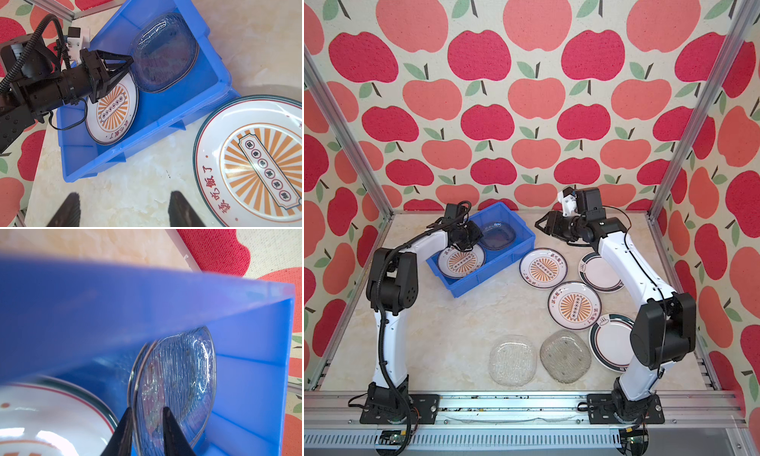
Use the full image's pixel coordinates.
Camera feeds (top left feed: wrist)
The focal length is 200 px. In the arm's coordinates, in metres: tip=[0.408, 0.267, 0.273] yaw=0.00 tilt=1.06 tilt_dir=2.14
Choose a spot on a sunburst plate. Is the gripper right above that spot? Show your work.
Sunburst plate: at (113, 111)
Where the gripper would land: (249, 180)
Gap right in the picture ≈ -0.251 m
Gap up in the picture ≈ 0.135 m
Picture right, in the arm's axes = (cos(yaw), sin(yaw)) = (cos(0.00), sin(0.00)) = (1.000, 0.000)
Picture up, in the arm's axes = (-sin(yaw), cos(yaw)) = (0.000, 1.000)
Move = gap right × picture right + gap up × picture up = -0.251 × (1.000, 0.000) + 0.135 × (0.000, 1.000) = (-0.251, 0.135) m
Goal = tip + move = (0.408, 0.267) + (-0.251, 0.135) = (0.157, 0.402) m
Distance to move = √((-0.251)² + 0.135²) = 0.285 m
Lined up (within 0.02 m)? 0.285 ≥ 0.02, so no
